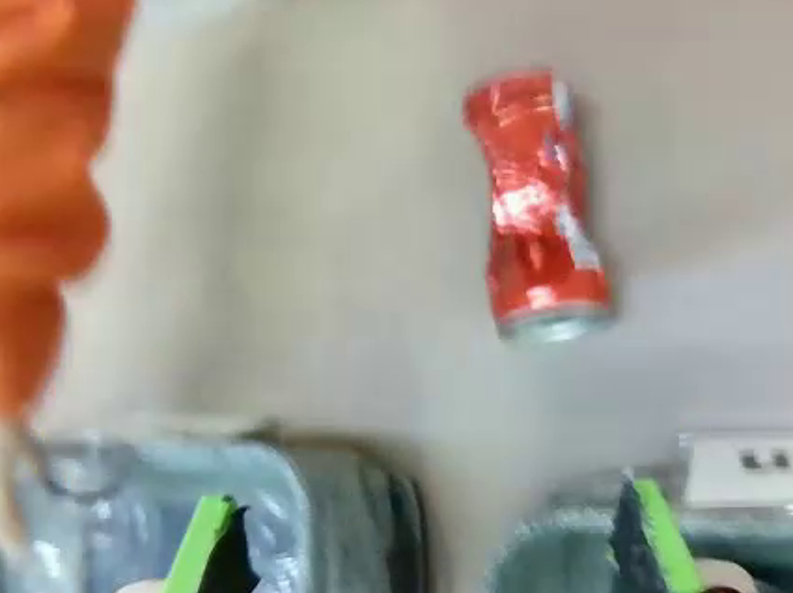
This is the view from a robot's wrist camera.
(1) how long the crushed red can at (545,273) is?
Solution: Looks like 12.7 centimetres.
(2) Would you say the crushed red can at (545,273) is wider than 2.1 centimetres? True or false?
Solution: true
